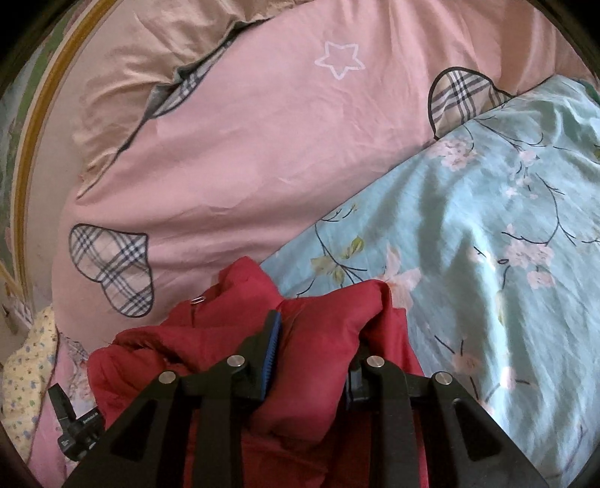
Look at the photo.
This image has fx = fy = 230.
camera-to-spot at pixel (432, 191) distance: 20 centimetres
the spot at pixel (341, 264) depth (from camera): 24 centimetres
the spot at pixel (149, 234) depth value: 26 centimetres
